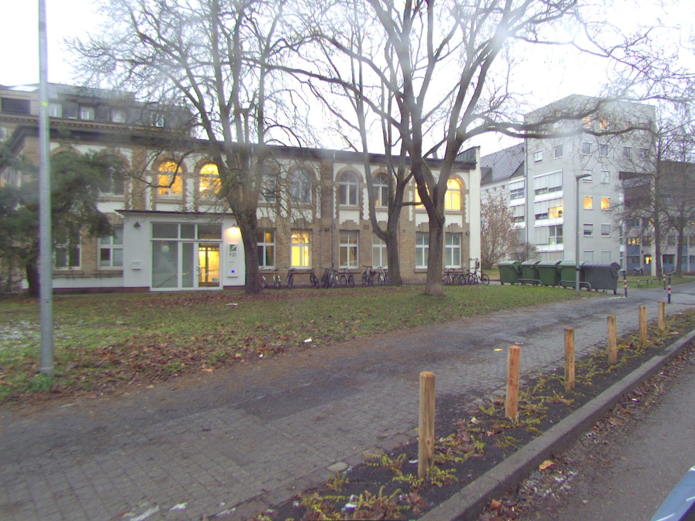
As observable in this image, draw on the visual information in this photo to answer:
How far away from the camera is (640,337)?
7.19 m

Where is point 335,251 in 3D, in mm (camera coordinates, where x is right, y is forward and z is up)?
(-675, 25504, 512)

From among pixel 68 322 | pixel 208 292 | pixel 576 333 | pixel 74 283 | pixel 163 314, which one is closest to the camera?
pixel 576 333

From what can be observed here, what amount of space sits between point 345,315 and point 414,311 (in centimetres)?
181

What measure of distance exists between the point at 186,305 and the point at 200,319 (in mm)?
3964

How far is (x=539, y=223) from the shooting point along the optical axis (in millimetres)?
53395

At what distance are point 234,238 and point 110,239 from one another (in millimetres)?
6510

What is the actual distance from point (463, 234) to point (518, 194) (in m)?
33.3

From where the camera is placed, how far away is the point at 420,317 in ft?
31.8

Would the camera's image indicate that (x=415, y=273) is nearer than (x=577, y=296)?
No

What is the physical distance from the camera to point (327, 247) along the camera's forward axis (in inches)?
995

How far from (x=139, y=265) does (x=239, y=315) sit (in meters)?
12.9

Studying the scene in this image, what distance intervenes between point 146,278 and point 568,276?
20.4 metres

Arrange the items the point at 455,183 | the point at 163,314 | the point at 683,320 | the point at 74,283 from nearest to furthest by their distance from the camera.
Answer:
the point at 683,320
the point at 163,314
the point at 74,283
the point at 455,183

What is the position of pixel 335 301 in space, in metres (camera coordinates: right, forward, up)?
(-0.37, 12.98, -1.19)

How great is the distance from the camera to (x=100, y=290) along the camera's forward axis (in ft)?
67.4

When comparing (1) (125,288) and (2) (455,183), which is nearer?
(1) (125,288)

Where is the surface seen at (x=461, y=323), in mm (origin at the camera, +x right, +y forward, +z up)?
(2385, 8966, -1272)

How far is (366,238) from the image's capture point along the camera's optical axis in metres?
26.0

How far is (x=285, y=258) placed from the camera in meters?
24.7

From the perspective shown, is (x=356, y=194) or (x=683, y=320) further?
(x=356, y=194)

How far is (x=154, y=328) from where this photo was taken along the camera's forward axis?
8.57 m

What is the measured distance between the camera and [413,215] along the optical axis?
26904 millimetres
